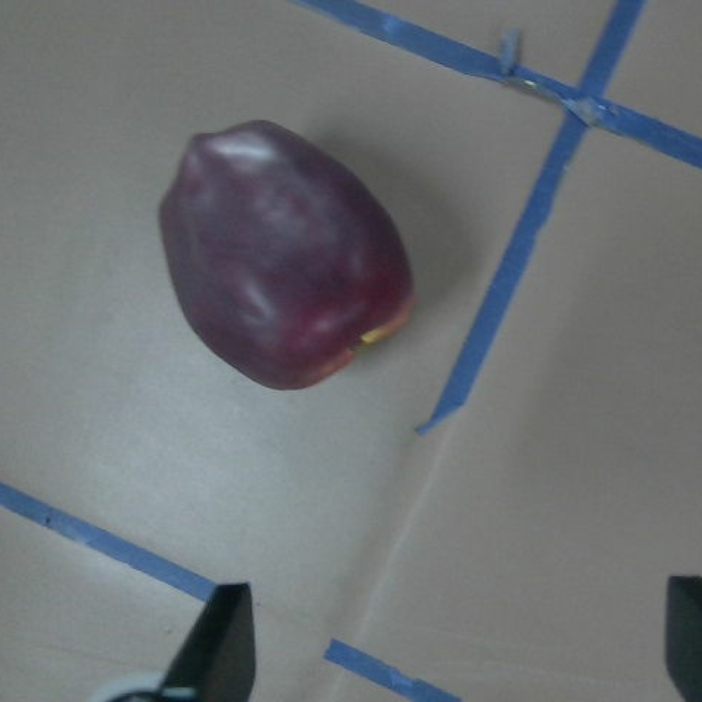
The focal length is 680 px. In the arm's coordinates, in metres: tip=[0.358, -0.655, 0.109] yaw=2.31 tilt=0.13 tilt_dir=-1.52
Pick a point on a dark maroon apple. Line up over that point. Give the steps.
Dark maroon apple: at (290, 271)
Where the gripper would land: (464, 487)
Gap right in the image ≈ -0.054 m
Gap up in the image ≈ 0.083 m
Image right, in the arm's axes = (cos(yaw), sin(yaw)) = (cos(2.31), sin(2.31)) = (-0.674, 0.739)
Image up, in the arm's axes = (-sin(yaw), cos(yaw)) = (-0.739, -0.674)
Move = gap right × image right + gap up × image up = -0.054 × (-0.674, 0.739) + 0.083 × (-0.739, -0.674) = (-0.025, -0.096) m
New position = tip + move = (0.358, -0.655) + (-0.025, -0.096) = (0.333, -0.751) m
Length of the move = √((-0.025)² + (-0.096)²) = 0.099 m
Lined up to begin with (within 0.02 m)? 0.099 ≥ 0.02, so no
